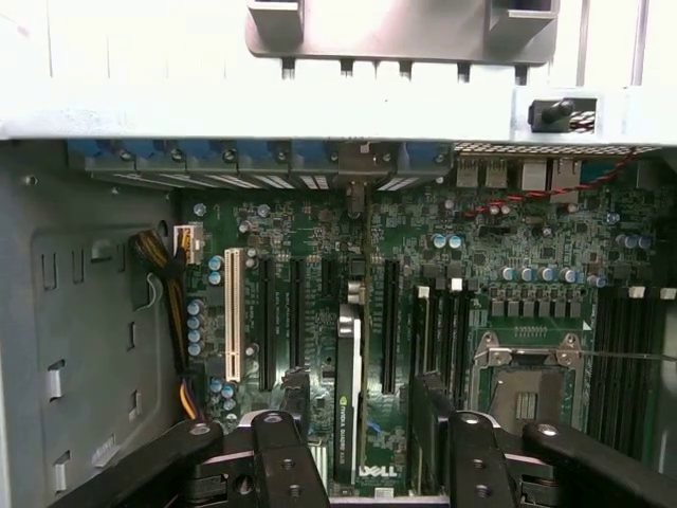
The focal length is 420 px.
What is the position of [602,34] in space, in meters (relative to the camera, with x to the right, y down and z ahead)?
(0.180, -0.153, 0.280)

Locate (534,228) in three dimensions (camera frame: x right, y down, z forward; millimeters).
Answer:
(130, -20, 272)

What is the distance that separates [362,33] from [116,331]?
0.773ft

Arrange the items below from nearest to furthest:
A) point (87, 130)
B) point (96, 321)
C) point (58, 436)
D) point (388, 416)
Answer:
point (87, 130) → point (58, 436) → point (96, 321) → point (388, 416)

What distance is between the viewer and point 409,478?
286 millimetres

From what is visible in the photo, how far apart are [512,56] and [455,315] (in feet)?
0.585

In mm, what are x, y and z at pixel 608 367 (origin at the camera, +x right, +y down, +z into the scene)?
(184, 74, 280)

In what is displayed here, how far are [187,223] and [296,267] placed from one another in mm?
77

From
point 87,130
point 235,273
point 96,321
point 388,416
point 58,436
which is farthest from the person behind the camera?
point 388,416

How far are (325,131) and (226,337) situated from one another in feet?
0.597

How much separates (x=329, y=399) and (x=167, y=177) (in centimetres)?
18.0

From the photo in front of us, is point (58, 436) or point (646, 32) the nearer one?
point (58, 436)

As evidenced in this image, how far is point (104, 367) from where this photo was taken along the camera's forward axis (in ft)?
0.635

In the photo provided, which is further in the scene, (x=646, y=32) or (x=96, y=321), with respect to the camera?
(x=646, y=32)

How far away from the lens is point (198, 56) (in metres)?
0.279

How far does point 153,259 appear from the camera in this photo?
0.206m

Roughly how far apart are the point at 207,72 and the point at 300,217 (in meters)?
0.118

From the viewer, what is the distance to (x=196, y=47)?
0.914ft

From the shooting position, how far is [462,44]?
0.276m

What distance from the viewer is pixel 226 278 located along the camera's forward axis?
0.261 m

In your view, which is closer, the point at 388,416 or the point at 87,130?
the point at 87,130

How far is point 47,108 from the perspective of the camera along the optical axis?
12.0 cm

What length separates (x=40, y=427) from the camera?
0.500ft
